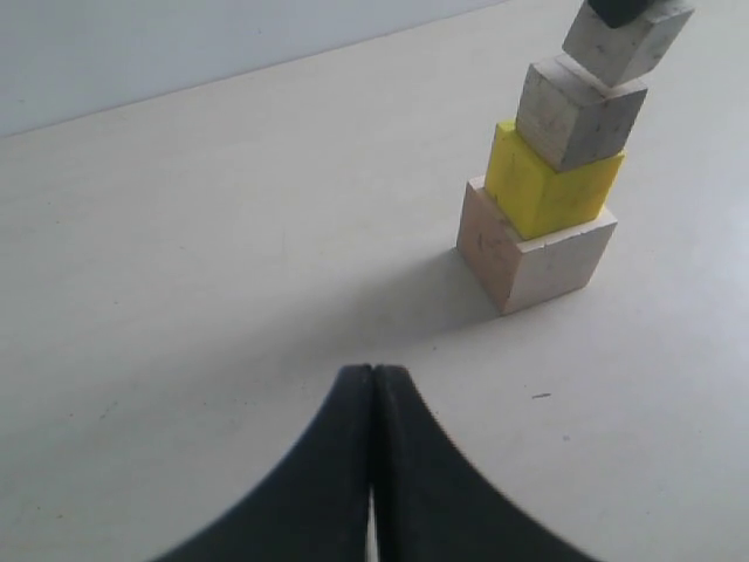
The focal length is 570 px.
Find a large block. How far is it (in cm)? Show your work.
Location: (521, 274)
Endpoints: (457, 237), (593, 271)
Size in pixels = √((593 - 457)² + (271 - 237)²) = 140 px
True size ≈ 11.0 cm
Depth = focal length × true size / size in pixels = 570 × 11.0 / 140 = 44.8 cm
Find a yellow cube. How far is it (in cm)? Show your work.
Location: (542, 199)
Endpoints: (487, 171), (603, 204)
Size in pixels = √((603 - 487)² + (204 - 171)²) = 121 px
True size ≈ 8.2 cm
Depth = focal length × true size / size in pixels = 570 × 8.2 / 121 = 38.6 cm
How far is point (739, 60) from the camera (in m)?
0.674
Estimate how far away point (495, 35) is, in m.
0.715
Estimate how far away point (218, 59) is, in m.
0.645
